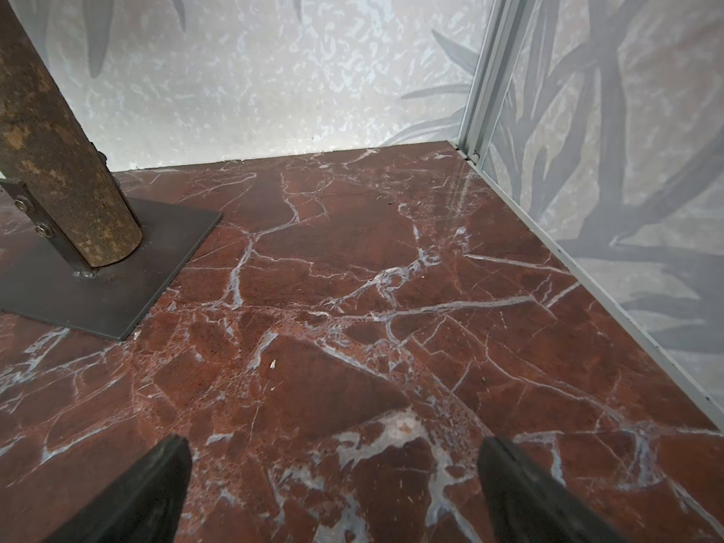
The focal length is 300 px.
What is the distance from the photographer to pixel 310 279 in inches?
9.80

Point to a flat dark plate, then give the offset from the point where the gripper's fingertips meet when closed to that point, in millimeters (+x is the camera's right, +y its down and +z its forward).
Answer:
(96, 282), offset (-207, -43, 133)

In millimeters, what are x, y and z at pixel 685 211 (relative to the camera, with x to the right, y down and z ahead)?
(245, -43, 258)

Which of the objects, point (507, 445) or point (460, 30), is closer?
point (507, 445)

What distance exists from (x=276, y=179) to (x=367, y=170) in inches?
4.29

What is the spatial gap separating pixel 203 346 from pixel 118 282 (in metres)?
0.100

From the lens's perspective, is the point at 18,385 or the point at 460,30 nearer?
the point at 18,385

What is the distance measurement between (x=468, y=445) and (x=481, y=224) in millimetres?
199

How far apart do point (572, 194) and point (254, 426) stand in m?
0.370

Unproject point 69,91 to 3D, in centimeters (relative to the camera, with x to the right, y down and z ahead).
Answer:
(-33.3, -19.2, 31.6)

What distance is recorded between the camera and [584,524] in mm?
65

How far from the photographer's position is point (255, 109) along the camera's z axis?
380 millimetres

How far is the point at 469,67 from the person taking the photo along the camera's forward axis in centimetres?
41.3

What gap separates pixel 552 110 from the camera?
0.355 metres

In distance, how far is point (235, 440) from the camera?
0.540ft

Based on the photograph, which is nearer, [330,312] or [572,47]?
[330,312]

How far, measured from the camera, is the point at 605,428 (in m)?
0.187

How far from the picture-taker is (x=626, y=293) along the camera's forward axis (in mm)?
307
